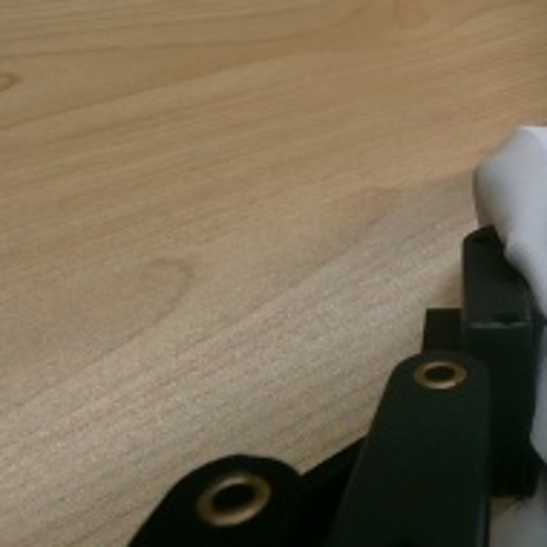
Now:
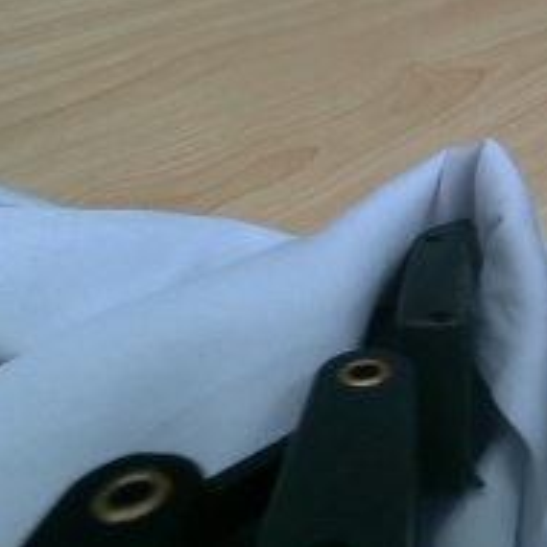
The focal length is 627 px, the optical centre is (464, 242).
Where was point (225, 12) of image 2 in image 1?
out of view
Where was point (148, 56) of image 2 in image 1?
out of view
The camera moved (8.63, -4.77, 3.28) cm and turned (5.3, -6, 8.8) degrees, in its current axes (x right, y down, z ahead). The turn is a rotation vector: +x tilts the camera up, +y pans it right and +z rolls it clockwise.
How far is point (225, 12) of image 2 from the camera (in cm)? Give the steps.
Match in image 1: out of view, so can't triangulate
Depth by eye ≈ 22.9 cm
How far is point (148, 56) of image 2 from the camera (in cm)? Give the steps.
Match in image 1: out of view, so can't triangulate
Depth by eye ≈ 21.1 cm
